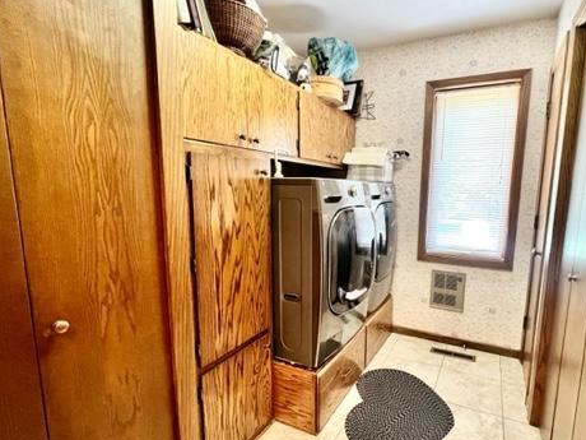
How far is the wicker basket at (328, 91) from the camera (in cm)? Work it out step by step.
Edges: (309, 81), (344, 95)
True size ~ 25.7 cm
Apparent size = sqrt((344 - 309)**2 + (95 - 81)**2) = 38 px
Focal length ~ 310 px
Depth = focal length * true size / apparent size = 310 * 25.7 / 38 = 209.7 cm
